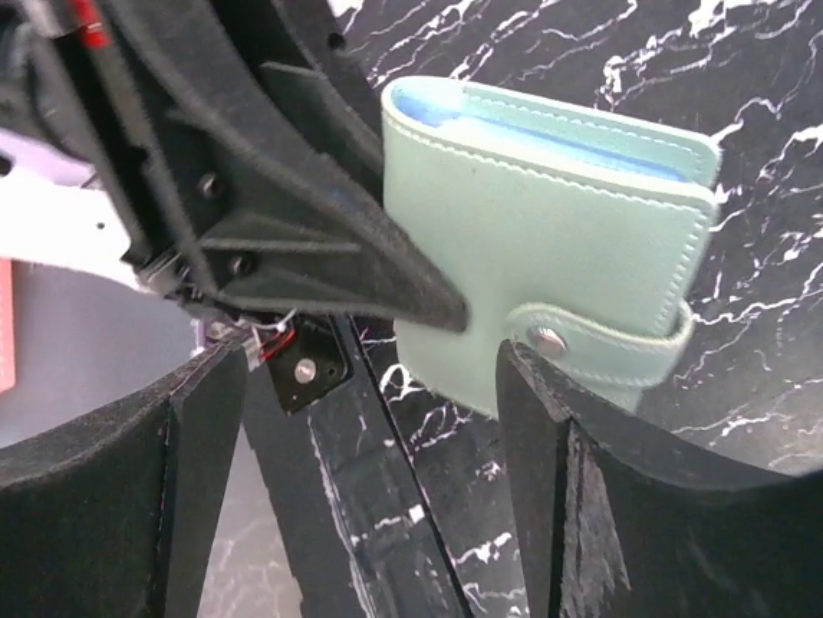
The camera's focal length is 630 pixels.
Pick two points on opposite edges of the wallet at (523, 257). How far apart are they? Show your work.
True size ≈ 6.8 cm
Edges: (408, 233), (685, 292)
Size in pixels = √((685 - 408)² + (292 - 233)²) = 283 px
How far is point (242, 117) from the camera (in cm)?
15.1
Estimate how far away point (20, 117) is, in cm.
19.7
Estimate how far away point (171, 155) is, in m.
0.162
